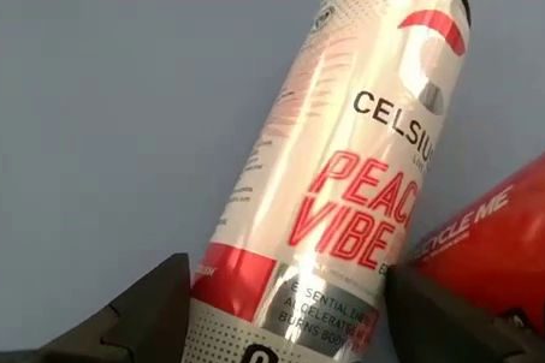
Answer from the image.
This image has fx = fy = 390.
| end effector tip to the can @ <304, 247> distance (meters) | 0.019 |
